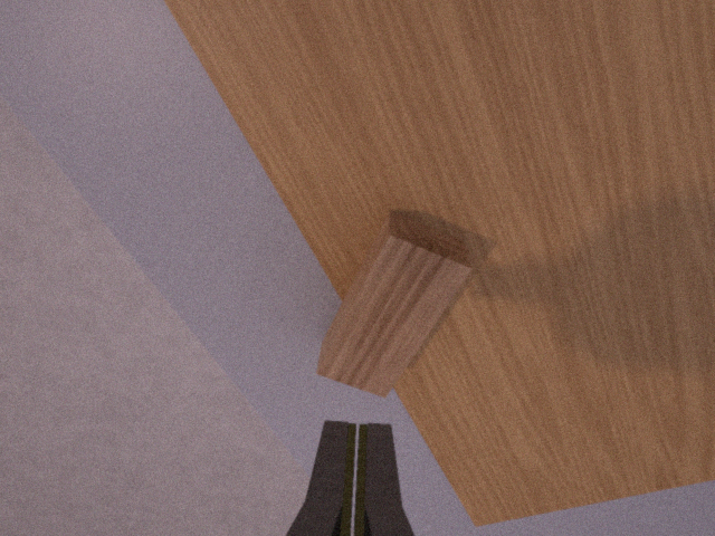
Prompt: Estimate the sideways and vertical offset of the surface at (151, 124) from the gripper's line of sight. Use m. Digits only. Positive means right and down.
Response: -0.076, -0.060

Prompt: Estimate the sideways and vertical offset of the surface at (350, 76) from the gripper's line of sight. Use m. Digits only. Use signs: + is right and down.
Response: -0.006, -0.077

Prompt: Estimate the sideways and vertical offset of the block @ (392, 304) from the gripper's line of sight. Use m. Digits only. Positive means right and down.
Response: 0.011, -0.001

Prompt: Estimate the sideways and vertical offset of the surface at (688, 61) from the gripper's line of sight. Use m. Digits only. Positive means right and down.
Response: 0.099, -0.082

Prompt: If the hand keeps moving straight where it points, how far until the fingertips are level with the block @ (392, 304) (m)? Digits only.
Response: 0.061

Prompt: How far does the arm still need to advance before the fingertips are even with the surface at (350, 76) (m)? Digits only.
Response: 0.080

